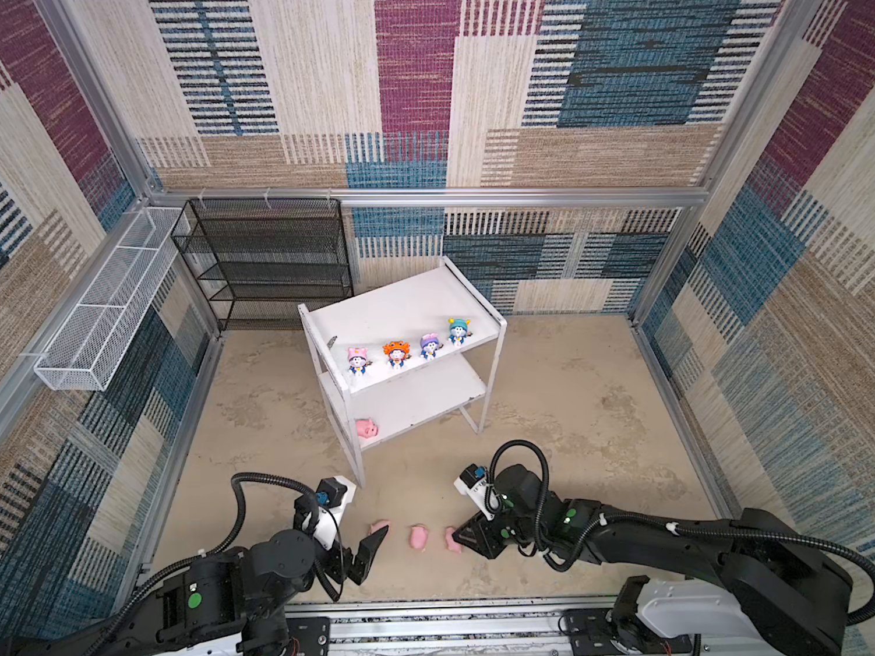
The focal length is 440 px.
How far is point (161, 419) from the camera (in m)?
1.007
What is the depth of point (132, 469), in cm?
89.9
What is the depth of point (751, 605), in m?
0.442
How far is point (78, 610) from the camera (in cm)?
74.9
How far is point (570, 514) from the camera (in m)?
0.649
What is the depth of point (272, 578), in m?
0.496
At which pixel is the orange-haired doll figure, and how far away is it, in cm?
(397, 352), 67.1 cm
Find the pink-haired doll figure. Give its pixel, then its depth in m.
(357, 361), 0.664 m
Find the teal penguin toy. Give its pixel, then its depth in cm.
(458, 328), 70.1 cm
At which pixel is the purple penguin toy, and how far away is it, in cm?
(429, 343), 68.1 cm
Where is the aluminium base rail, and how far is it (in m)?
(504, 635), 0.766 m
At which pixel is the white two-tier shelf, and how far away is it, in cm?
(399, 353), 67.2 cm
